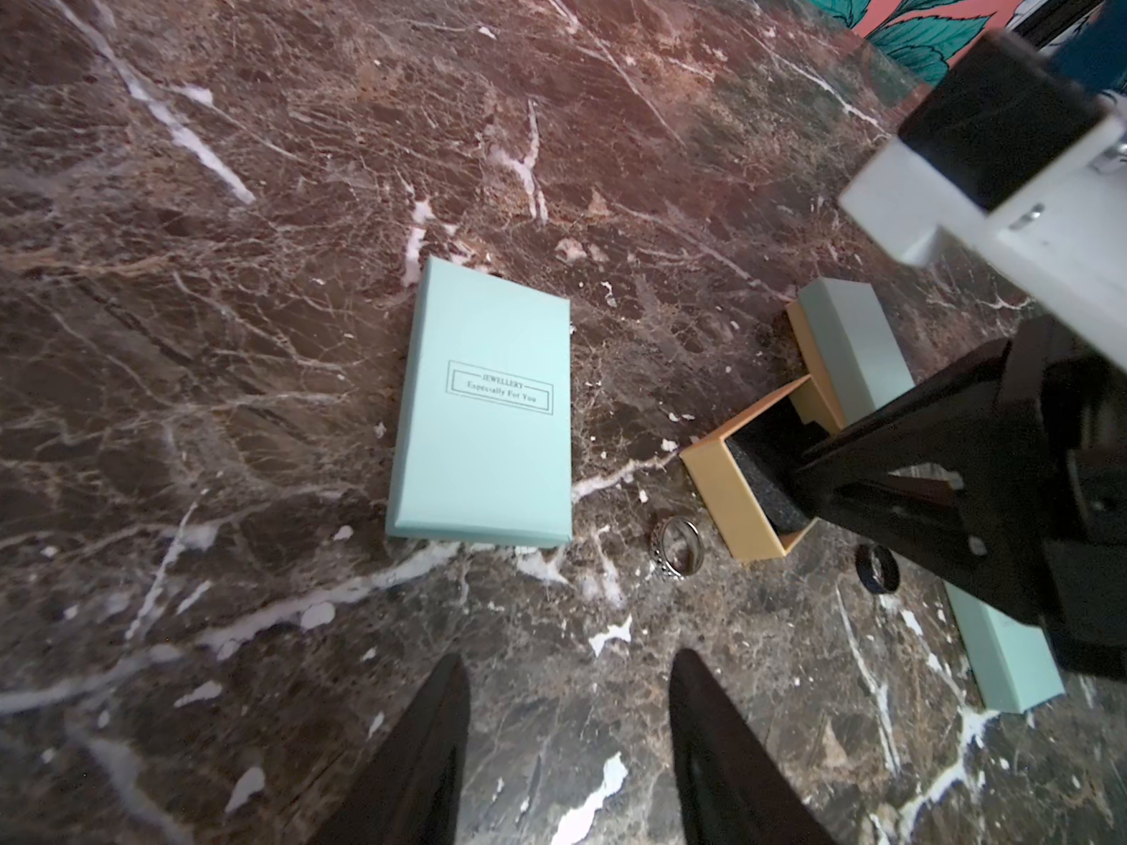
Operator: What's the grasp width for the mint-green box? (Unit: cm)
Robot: Something like 5.2 centimeters.
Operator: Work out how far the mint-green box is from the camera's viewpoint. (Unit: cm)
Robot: It's about 14.5 centimeters away.
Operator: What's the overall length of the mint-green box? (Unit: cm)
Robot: It comes to about 8.1 centimeters.
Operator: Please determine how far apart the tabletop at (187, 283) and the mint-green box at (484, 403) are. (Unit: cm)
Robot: Straight line: 9.5 centimeters.
